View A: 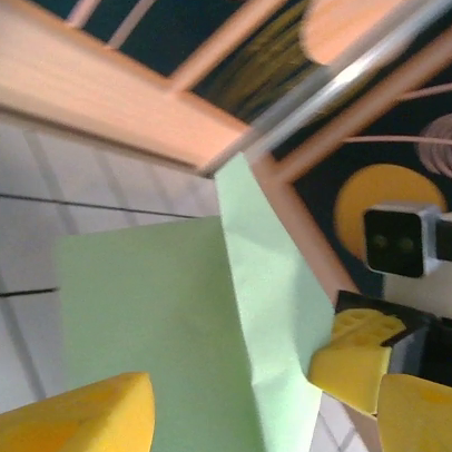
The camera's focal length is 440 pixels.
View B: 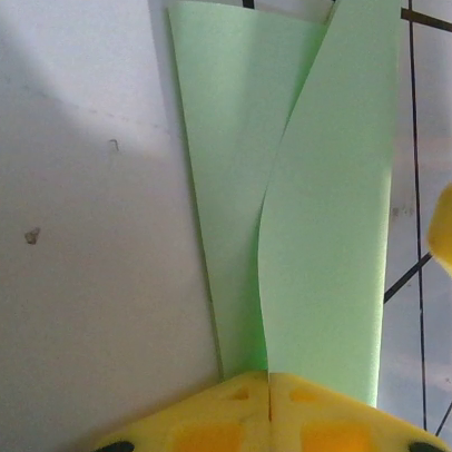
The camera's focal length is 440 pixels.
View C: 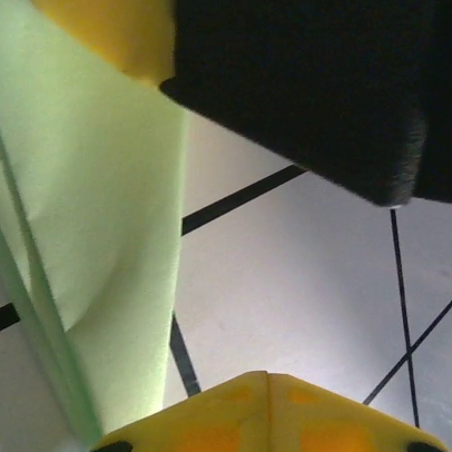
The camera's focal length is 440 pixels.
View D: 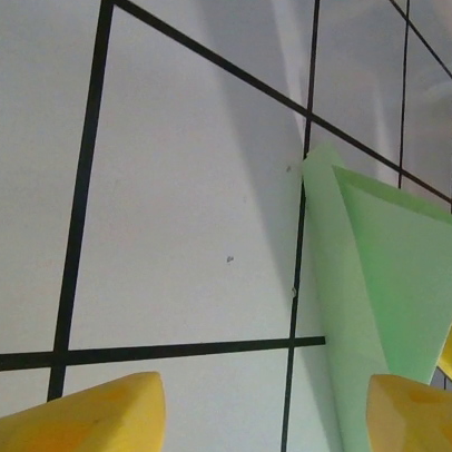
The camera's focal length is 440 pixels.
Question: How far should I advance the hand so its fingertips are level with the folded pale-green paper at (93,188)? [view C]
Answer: Approximately 1.4cm

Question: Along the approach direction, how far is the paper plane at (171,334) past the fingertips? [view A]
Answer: Approximately 9.8cm

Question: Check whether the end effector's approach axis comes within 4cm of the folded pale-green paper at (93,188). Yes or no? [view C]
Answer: No

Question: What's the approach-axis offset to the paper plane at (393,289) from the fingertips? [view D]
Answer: Approximately 6.9cm

